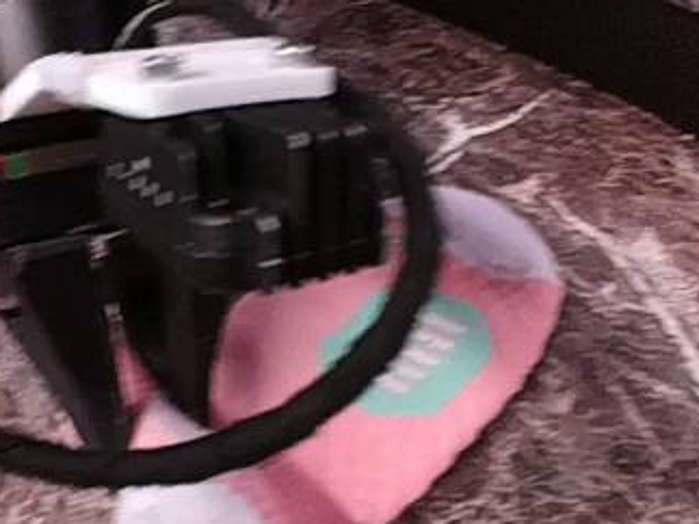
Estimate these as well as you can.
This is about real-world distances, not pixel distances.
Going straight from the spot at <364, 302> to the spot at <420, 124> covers 105mm.
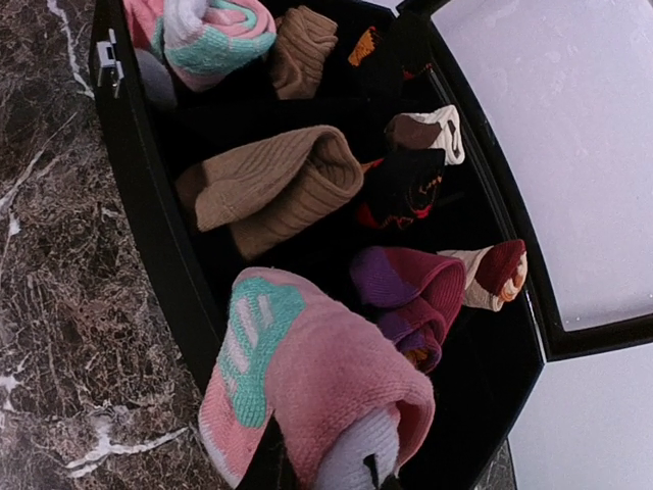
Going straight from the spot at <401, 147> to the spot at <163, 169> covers 153mm.
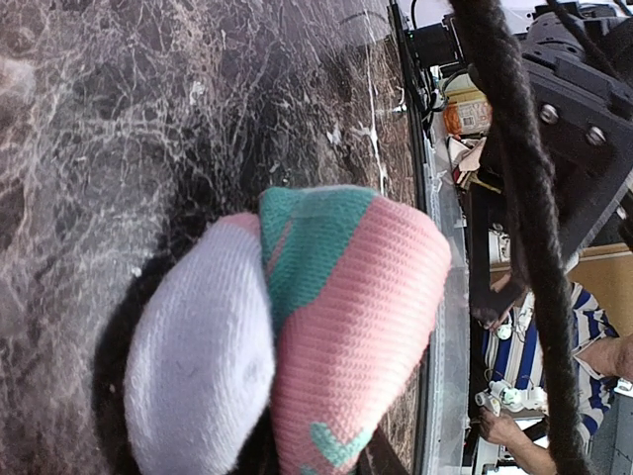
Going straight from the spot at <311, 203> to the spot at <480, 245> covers 86mm.
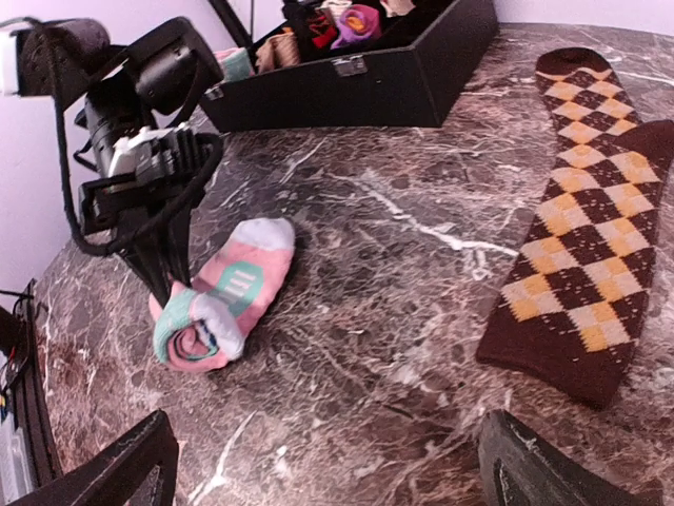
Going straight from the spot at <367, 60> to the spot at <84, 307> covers 412mm.
